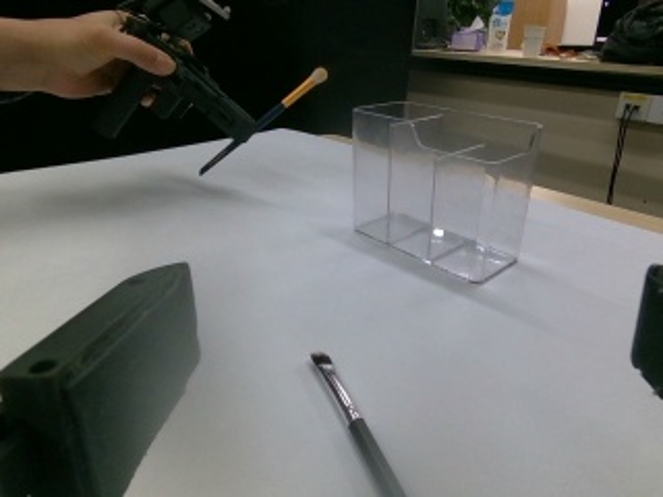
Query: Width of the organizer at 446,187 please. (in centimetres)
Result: Approximately 13.2 cm.
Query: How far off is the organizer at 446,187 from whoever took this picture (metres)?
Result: Approximately 0.293 m.
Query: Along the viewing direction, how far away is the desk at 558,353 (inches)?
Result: Approximately 9.5 in.
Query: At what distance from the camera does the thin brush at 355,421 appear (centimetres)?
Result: Approximately 19.1 cm.
